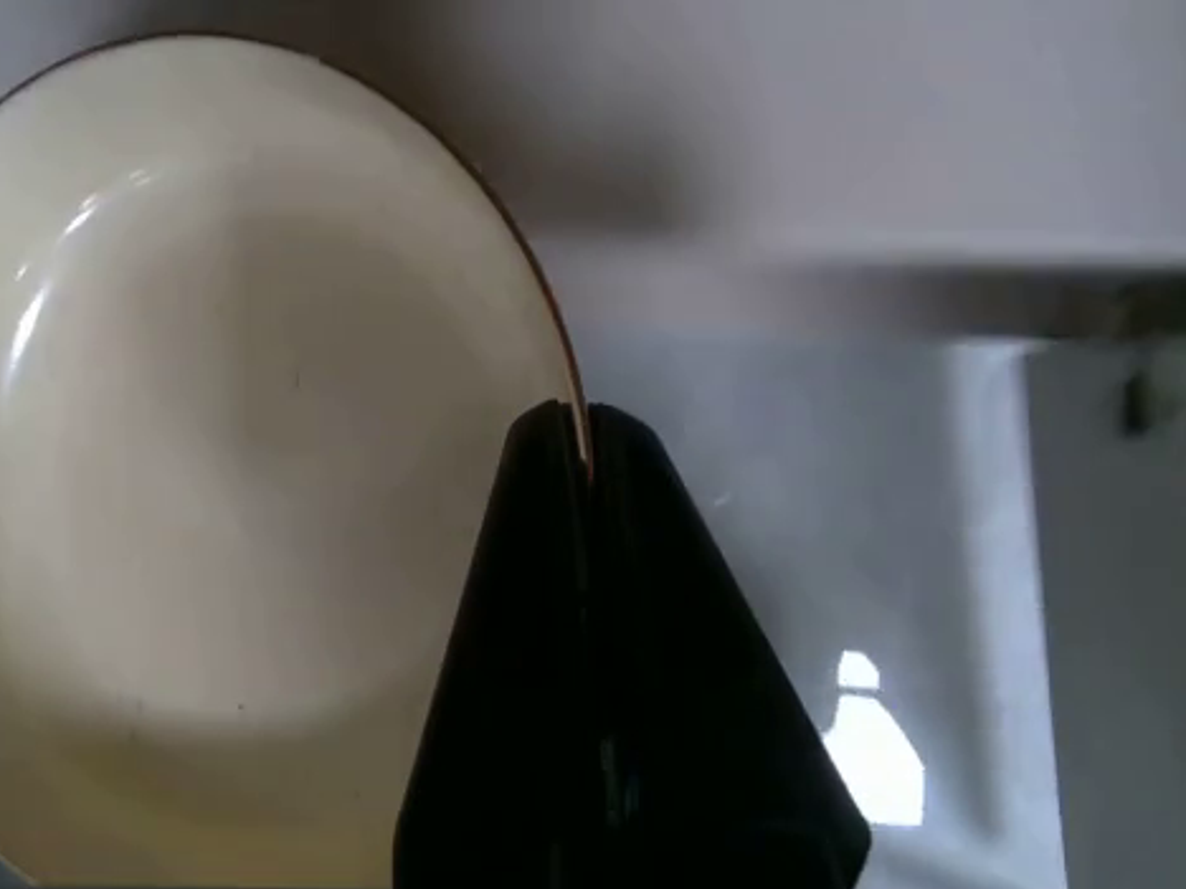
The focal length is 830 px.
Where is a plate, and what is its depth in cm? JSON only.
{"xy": [209, 345], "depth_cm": 16.3}
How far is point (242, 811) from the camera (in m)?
0.158
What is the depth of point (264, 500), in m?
0.166
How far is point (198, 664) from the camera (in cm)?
16.6
